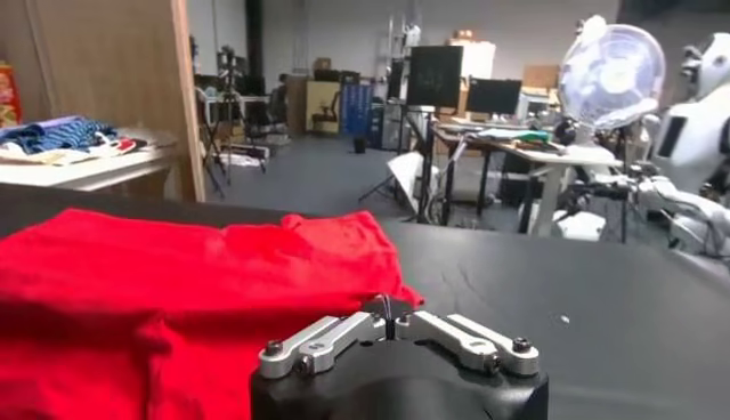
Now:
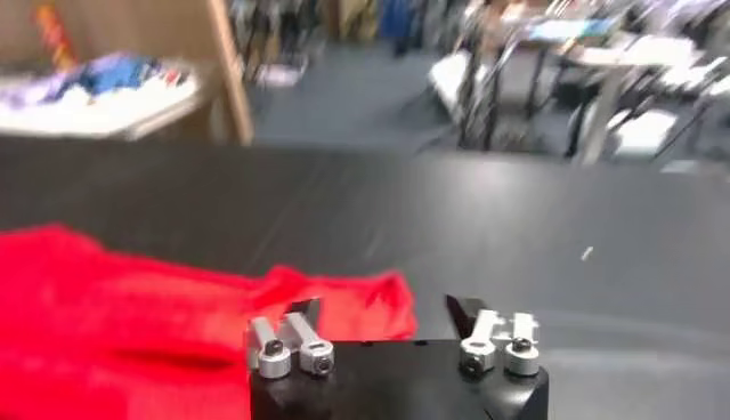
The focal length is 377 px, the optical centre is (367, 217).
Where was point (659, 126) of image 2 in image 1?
[594, 223]
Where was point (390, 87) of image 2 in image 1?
[349, 178]
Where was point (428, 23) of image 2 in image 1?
[385, 126]
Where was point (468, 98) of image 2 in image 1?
[422, 191]
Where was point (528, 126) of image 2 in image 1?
[479, 220]
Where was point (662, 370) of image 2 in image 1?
out of view
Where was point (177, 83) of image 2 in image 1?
[130, 152]
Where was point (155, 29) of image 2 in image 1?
[119, 101]
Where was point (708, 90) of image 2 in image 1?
[637, 188]
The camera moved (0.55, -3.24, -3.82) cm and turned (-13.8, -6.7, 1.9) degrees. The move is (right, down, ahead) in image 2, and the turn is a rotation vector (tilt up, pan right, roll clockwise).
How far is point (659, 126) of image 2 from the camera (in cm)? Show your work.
Same point in image 1: (594, 223)
Lens distortion: small
Corrected for the turn = (594, 223) rotated by (13.8, 6.7, -1.9) degrees = (666, 118)
Disparity in y = 118 - 126 = -8 px, too small to triangulate
Depth ~ 227.3 cm
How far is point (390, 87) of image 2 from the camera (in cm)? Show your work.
Same point in image 1: (349, 178)
Lens distortion: small
Corrected for the turn = (349, 178) rotated by (13.8, 6.7, -1.9) degrees = (391, 82)
Disparity in y = 82 - 87 = -5 px, too small to triangulate
Depth ~ 404.2 cm
